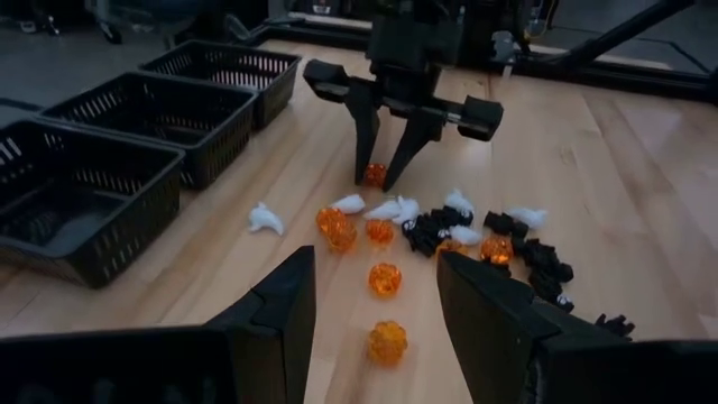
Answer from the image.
- Does the black basket at x=168, y=111 have to shift right or left so it's in the horizontal middle of the photo?
- Right
- Judging by the camera view, is the white ghost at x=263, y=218 farther away than 8cm from the gripper's fingertips, straight-line? Answer yes or no.
- Yes
- Assuming the black basket at x=168, y=111 stays put, should the white ghost be carried down or up in the picture to reach it?
- Up
